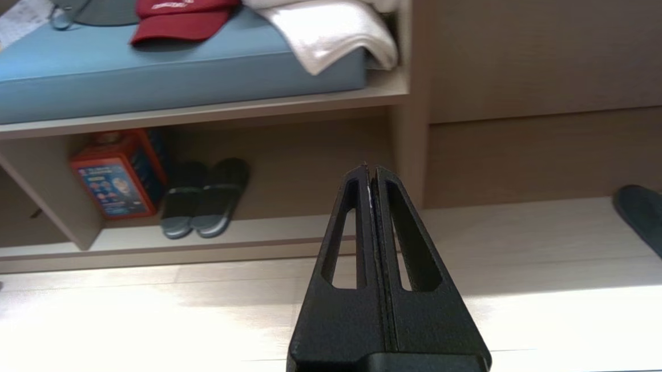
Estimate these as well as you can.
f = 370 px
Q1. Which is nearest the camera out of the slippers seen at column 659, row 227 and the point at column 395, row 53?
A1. point at column 395, row 53

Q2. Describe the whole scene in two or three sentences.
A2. A black gripper points toward a low wooden bench with a blue cushion, on which caps and a pale cloth are resting. In the open space under the bench are a red box-like container and a pair of dark slippers. The floor is light-coloured, with bright light across the front and another dark item of footwear at the right edge.

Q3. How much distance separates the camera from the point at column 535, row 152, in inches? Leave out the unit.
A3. 43.2

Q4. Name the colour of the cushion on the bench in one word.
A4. Blue

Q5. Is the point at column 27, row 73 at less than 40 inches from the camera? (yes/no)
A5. Yes

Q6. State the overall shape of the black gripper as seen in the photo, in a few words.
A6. Tapered, narrowing to a tip

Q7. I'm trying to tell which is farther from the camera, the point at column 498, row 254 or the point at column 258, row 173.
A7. point at column 258, row 173

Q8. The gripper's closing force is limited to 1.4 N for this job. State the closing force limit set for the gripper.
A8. The gripper's closing force is limited to 1.4 N.

